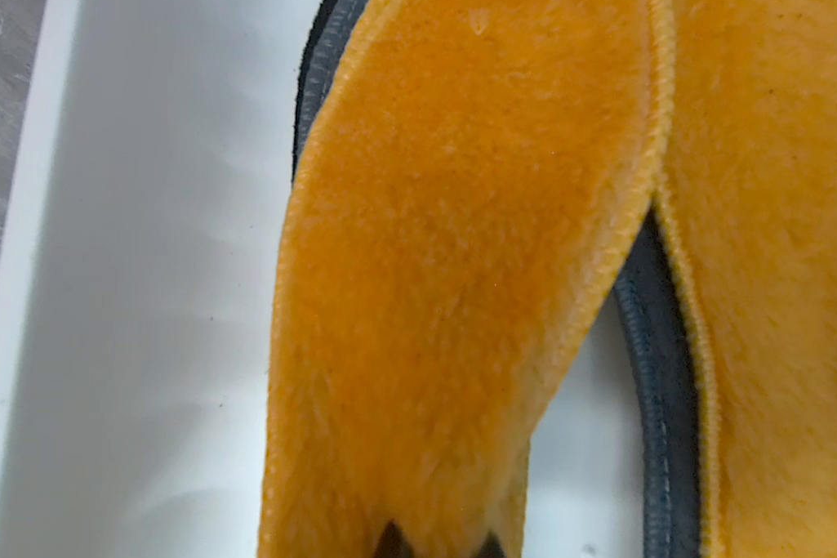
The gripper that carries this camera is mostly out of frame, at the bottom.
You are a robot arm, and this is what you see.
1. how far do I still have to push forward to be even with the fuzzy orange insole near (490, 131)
roughly 1.8 in
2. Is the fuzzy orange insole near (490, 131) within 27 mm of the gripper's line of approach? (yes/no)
no
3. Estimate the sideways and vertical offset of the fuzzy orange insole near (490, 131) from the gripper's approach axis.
right by 0.4 in, up by 2.2 in
